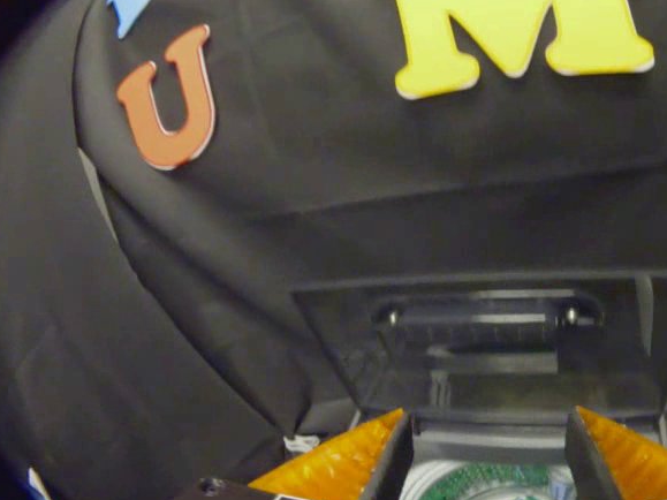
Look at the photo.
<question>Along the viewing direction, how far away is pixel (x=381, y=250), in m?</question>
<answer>The depth is 0.612 meters.</answer>
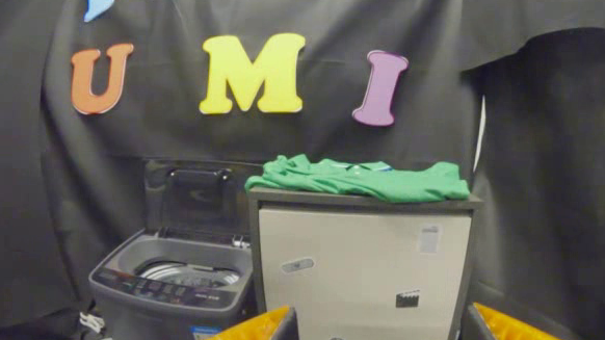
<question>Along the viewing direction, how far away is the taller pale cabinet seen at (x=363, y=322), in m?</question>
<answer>The depth is 0.560 meters.</answer>
